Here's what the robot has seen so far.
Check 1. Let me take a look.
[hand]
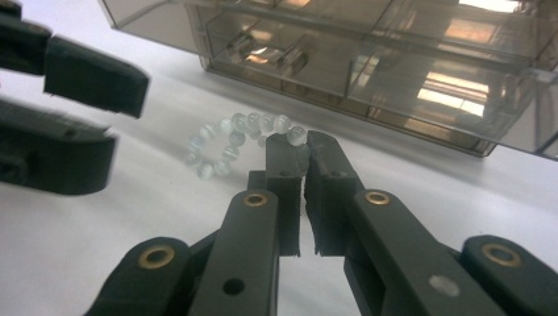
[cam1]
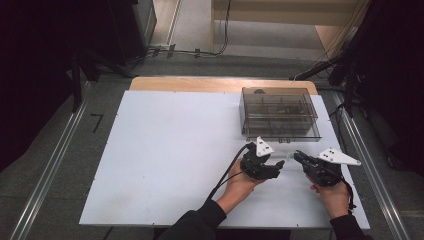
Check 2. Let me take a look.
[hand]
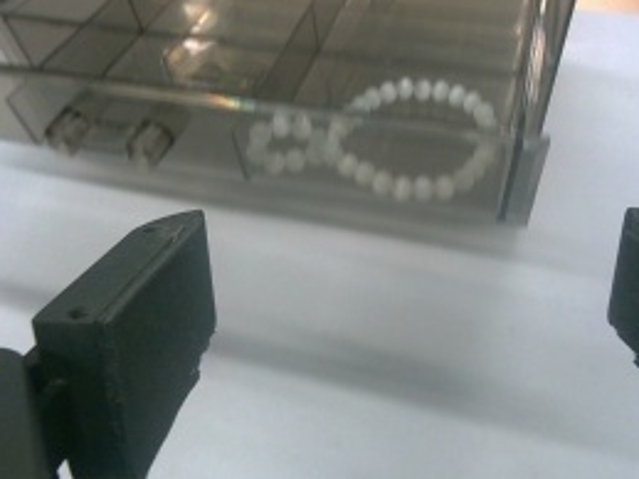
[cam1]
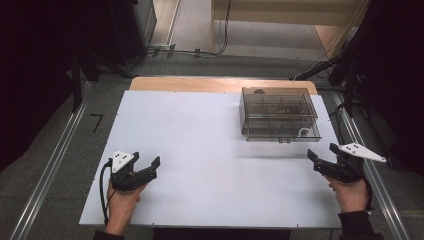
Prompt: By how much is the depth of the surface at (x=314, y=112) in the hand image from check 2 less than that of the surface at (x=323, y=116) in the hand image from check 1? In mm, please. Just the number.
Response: 89

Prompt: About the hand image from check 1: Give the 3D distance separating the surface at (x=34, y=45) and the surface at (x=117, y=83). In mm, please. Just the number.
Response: 36

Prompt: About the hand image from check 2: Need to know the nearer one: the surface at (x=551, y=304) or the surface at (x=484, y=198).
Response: surface at (x=484, y=198)

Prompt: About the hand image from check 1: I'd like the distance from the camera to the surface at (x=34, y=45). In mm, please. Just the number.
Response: 121

